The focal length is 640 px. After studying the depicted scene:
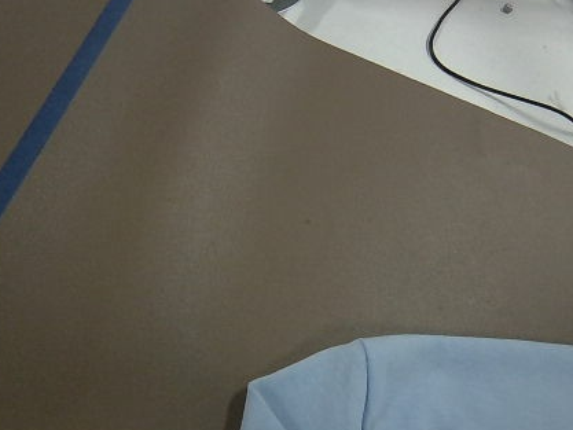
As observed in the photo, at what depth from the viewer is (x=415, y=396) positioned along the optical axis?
10.11 inches

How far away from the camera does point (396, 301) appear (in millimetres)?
279

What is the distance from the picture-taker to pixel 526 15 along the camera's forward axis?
61.5cm

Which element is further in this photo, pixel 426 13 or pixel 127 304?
pixel 426 13

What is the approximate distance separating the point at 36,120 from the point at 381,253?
0.160 metres

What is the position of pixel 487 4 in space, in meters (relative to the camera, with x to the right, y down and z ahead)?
(0.189, -0.198, 0.604)

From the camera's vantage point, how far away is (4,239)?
24.0cm

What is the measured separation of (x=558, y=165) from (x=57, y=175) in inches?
10.37

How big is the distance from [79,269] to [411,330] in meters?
0.139

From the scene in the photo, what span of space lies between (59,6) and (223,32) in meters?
0.080

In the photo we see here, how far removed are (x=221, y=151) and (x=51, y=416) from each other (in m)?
0.134

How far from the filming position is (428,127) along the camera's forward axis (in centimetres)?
34.1

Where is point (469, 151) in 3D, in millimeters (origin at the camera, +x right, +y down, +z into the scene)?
(97, -34, 341)

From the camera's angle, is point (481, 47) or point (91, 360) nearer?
point (91, 360)

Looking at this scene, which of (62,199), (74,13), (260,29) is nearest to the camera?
(62,199)

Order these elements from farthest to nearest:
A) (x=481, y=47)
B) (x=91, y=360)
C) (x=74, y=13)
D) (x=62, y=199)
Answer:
1. (x=481, y=47)
2. (x=74, y=13)
3. (x=62, y=199)
4. (x=91, y=360)

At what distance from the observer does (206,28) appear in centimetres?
32.7

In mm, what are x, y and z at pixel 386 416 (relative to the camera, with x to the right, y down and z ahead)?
(39, 79, 248)

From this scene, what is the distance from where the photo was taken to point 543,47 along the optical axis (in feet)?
1.959

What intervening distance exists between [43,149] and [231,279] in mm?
95

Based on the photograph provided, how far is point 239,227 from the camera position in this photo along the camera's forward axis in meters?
0.274

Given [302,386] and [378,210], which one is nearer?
[302,386]

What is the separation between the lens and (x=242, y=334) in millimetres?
249
